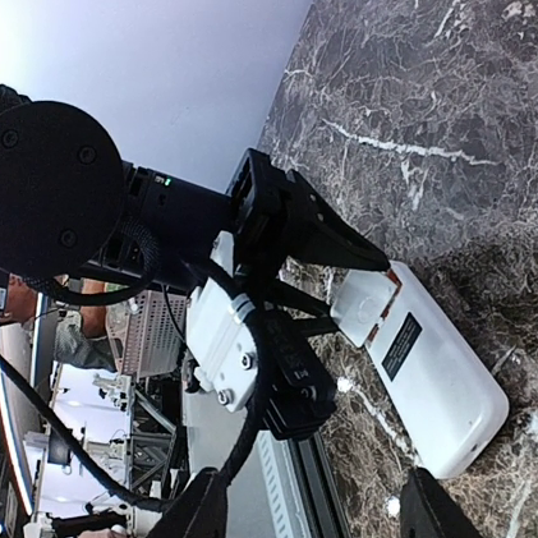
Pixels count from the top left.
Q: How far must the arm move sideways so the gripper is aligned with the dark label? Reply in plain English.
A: Something like 2.0 inches to the right.
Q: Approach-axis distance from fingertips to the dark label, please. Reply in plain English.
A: Still 5.1 inches.
